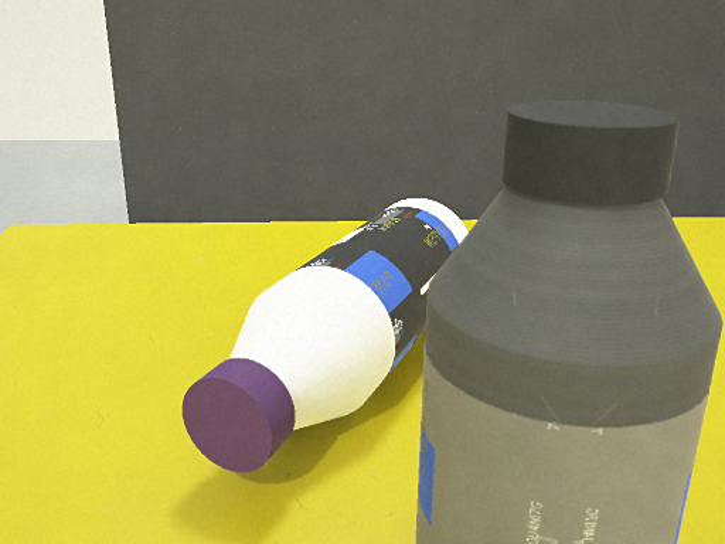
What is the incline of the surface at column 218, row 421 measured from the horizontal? 90°
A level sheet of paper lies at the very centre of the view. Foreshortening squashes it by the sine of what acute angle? 22°
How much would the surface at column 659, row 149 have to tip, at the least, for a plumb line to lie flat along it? 0°
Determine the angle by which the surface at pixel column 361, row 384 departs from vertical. 9°
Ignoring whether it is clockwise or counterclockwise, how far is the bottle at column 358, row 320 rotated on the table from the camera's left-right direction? 66°
